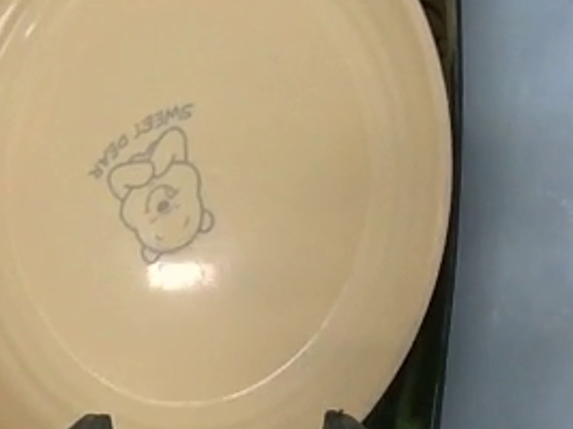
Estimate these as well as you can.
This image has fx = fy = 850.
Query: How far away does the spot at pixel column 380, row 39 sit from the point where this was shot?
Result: 224 millimeters
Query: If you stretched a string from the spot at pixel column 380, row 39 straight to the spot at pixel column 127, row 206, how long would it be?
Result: 100 millimeters
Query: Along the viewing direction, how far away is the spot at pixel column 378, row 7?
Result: 222 millimeters
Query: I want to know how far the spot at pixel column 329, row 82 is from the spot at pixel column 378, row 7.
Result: 27 millimeters
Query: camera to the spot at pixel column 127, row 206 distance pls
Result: 275 millimeters
